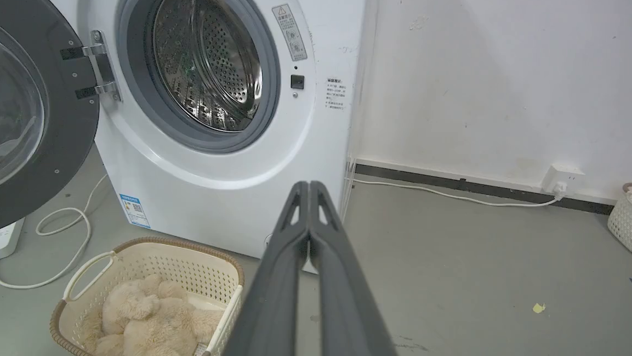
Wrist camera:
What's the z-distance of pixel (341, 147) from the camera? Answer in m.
Roughly 0.458 metres from the viewpoint.
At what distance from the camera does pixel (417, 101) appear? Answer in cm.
Pixel (417, 101) sits about 89.5 centimetres away.
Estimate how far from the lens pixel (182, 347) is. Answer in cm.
The camera is 46.1 centimetres from pixel (182, 347).
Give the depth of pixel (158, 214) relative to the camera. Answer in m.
0.694 metres or so.
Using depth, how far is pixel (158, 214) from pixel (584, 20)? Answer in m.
Looks like 1.239 metres.
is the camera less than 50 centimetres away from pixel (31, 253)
No
